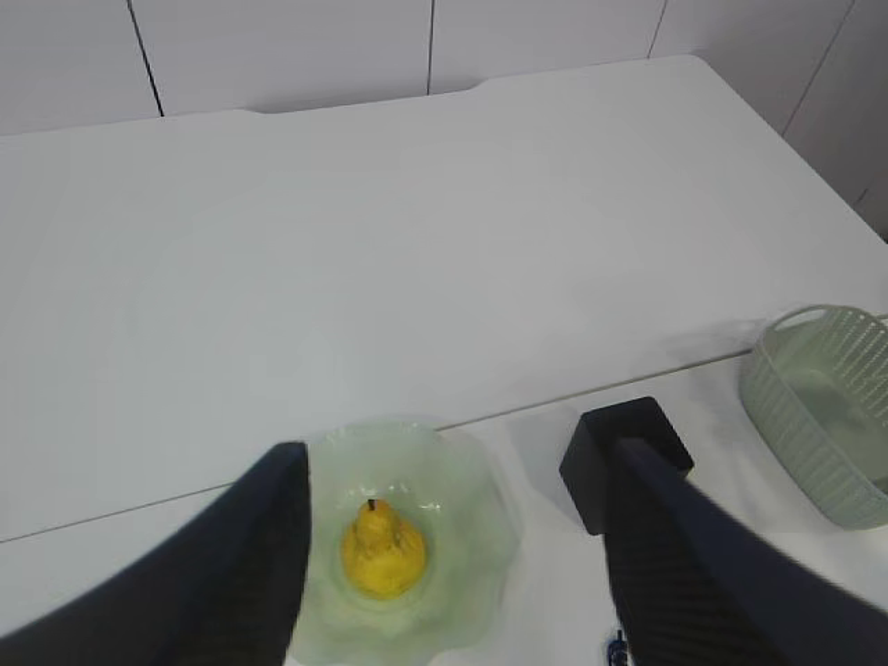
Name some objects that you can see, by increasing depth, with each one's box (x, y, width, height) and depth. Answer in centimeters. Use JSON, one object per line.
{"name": "yellow pear", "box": [340, 500, 86, 101], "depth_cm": 55.2}
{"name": "small black object", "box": [559, 397, 135, 137], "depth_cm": 61.7}
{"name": "pale green bowl", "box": [290, 423, 229, 243], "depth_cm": 63.4}
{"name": "green plastic basket", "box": [740, 305, 148, 224], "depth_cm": 77.2}

